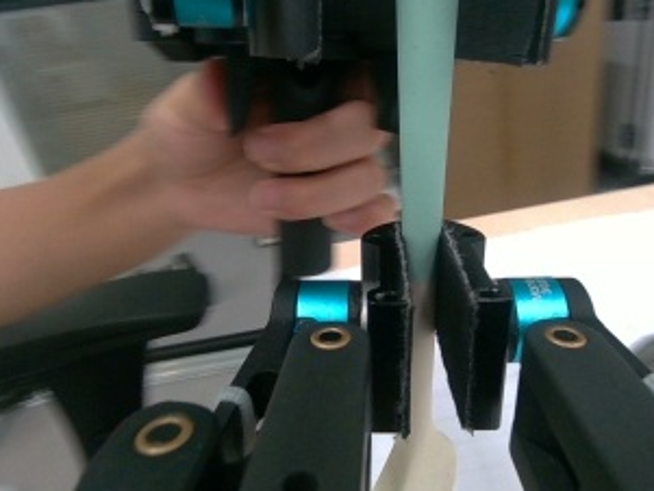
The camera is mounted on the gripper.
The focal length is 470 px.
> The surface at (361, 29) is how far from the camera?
0.146 m
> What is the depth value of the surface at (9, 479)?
1.223 m
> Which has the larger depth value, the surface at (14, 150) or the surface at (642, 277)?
The surface at (14, 150)
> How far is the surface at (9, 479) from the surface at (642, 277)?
1.446 m
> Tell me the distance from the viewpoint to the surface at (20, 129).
2.330 m
